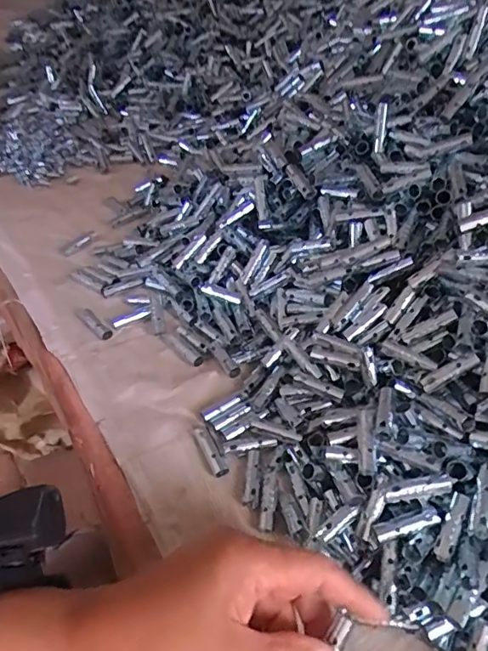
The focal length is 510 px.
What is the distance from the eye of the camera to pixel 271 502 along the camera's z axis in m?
0.335

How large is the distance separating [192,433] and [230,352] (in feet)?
0.260

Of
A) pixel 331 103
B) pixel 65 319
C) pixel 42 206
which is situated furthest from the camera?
pixel 42 206

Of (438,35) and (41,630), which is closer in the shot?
(41,630)

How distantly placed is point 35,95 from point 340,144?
0.463 m

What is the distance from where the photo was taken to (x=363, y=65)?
1.570 feet

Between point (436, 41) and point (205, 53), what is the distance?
38.2 centimetres

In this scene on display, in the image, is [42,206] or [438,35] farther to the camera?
[42,206]

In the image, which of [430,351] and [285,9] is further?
[285,9]

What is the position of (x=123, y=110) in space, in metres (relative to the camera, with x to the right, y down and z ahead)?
(-0.161, -0.289, 0.681)

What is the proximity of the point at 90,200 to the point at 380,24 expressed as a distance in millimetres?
366

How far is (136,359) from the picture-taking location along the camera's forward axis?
0.428 metres

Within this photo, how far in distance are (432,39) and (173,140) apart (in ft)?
1.071

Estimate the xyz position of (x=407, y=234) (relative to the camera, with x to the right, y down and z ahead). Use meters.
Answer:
(0.127, -0.070, 0.394)

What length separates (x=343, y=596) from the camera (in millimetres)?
248

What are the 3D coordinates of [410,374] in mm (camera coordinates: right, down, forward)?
(114, 33, 348)

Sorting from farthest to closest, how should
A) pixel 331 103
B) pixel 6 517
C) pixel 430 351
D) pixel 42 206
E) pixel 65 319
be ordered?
pixel 42 206, pixel 331 103, pixel 65 319, pixel 430 351, pixel 6 517

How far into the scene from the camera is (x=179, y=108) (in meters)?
0.679

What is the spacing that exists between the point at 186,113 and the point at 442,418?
525mm

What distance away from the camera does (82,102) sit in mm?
687

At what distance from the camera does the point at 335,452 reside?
320 mm

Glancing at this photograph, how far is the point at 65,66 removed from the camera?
744 mm

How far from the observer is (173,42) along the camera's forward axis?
716mm
